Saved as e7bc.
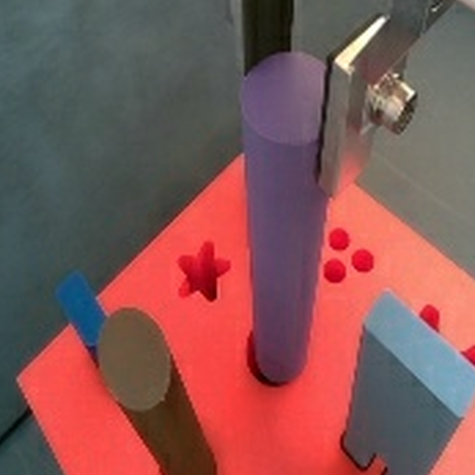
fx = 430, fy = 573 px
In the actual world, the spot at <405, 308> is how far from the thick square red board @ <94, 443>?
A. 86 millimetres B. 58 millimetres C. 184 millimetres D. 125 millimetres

C

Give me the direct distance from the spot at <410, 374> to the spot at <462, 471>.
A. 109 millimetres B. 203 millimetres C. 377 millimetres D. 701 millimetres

A

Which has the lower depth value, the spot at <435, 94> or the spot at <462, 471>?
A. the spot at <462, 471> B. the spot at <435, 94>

A

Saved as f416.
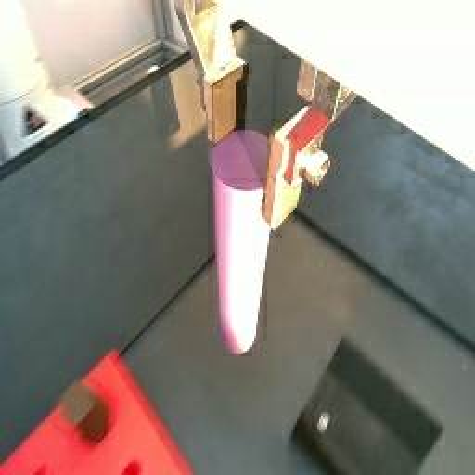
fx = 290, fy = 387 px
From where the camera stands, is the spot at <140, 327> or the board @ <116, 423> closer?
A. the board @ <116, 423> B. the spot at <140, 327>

A

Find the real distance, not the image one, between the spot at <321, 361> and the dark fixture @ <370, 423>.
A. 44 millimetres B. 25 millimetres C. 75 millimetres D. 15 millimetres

C

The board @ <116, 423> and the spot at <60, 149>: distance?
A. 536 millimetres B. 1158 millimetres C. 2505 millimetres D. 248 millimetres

D

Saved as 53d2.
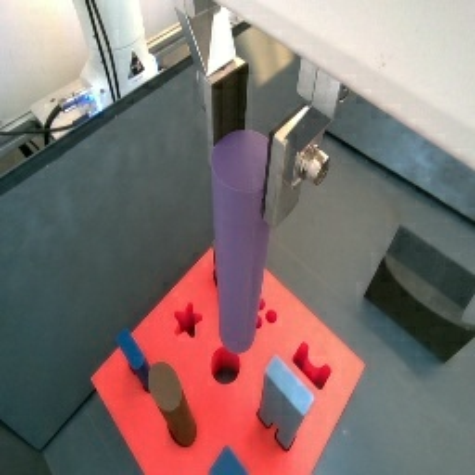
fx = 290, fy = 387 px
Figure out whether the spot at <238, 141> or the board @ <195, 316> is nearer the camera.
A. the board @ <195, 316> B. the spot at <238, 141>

B

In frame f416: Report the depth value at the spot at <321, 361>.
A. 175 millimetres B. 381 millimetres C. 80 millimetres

B

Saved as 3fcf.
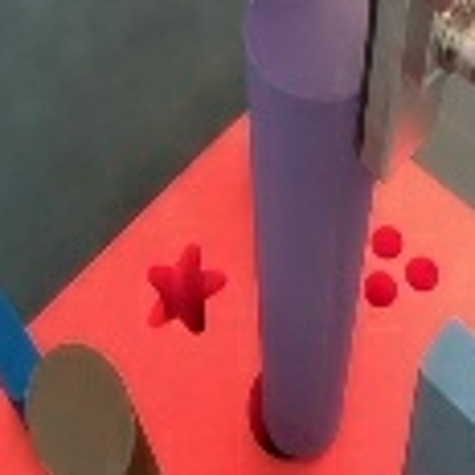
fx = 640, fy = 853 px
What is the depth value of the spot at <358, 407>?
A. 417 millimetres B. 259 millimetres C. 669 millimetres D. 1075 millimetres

B

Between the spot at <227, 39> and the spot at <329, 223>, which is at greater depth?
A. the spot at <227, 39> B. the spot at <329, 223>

A

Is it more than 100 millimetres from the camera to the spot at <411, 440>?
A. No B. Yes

B

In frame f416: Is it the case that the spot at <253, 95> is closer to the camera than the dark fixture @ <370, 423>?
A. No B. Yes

A

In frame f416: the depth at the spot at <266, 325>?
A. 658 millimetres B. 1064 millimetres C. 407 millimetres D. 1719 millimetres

C

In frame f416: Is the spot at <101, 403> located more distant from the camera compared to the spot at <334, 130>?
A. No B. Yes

A

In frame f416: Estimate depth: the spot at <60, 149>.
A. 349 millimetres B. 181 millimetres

A

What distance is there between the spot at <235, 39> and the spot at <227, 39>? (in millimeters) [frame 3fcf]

5 millimetres

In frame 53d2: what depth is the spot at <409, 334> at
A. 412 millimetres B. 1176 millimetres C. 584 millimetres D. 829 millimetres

A

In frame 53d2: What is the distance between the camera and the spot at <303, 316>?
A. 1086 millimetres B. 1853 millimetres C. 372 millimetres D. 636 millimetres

C

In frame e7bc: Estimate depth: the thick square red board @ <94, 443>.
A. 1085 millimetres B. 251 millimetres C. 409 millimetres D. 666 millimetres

B

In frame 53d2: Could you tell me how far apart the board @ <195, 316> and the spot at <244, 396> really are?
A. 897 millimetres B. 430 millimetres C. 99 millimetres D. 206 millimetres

C

